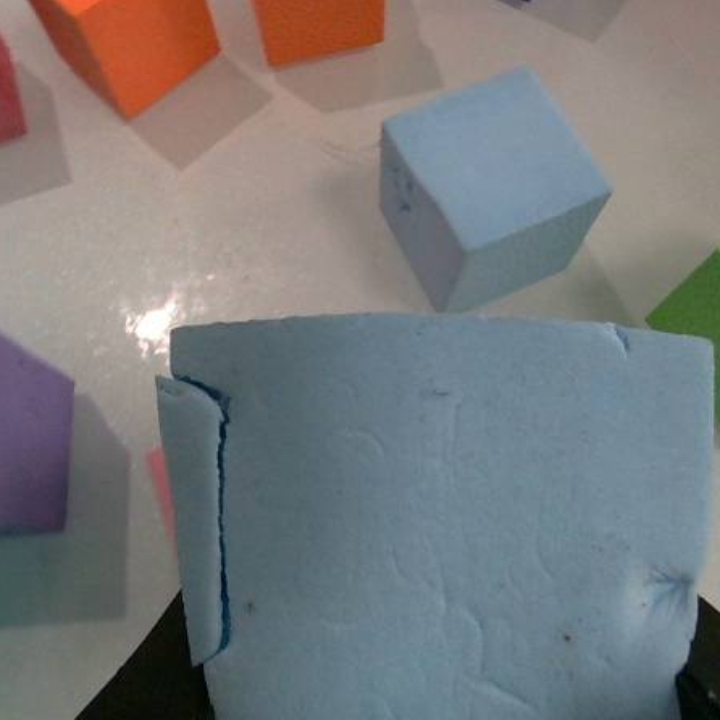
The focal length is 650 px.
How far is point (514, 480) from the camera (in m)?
0.06
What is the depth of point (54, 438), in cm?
23.9
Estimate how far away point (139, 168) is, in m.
0.30
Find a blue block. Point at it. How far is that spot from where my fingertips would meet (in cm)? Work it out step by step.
Where the fingertips would meet: at (388, 478), depth ≈ 10.2 cm
Blue block: at (491, 188), depth ≈ 21.4 cm
Forward = object depth - fingertip depth = 21.4 - 10.2 = 11.2 cm
Right of the fingertips ≈ 4.4 cm
Down from the fingertips ≈ -7.3 cm
Total distance = √(forward² + right² + down²) = √(11.2² + 4.4² + (-7.3)²) = 14.1 cm
